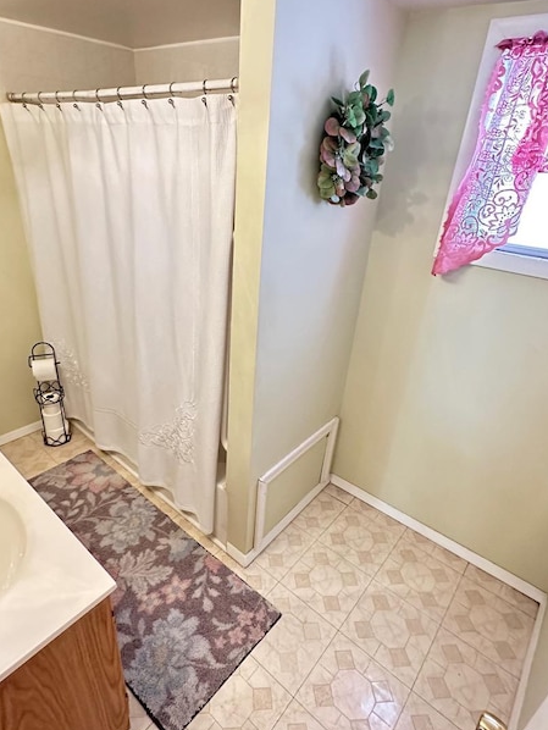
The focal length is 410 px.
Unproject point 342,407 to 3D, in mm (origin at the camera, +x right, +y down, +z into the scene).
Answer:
(342, 207, 2090)

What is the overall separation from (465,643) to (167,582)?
46.5 inches

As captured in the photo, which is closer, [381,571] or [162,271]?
[162,271]

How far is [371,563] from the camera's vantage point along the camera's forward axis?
1.88 m

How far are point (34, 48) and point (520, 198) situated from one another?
209cm

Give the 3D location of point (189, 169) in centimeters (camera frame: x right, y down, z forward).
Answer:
(-27, -63, 127)

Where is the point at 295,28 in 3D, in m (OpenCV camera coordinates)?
(0.05, -0.86, 1.00)

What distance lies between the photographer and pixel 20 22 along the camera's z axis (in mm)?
1633

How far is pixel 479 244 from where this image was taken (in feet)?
4.74

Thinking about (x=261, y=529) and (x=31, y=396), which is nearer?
(x=261, y=529)

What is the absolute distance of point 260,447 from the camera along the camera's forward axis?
5.19ft

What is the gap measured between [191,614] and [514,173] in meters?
1.95

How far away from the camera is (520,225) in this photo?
4.63 ft

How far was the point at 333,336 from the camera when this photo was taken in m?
1.77

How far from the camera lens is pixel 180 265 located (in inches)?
56.5

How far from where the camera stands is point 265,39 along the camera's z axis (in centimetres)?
97

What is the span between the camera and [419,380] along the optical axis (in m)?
1.80

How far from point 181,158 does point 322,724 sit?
73.5 inches

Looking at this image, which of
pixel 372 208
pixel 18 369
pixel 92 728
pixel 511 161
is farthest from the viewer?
pixel 18 369

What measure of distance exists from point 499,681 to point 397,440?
0.91 metres

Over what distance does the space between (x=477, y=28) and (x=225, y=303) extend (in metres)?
1.20

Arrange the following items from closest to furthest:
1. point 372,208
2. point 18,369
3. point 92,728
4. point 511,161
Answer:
point 92,728 → point 511,161 → point 372,208 → point 18,369
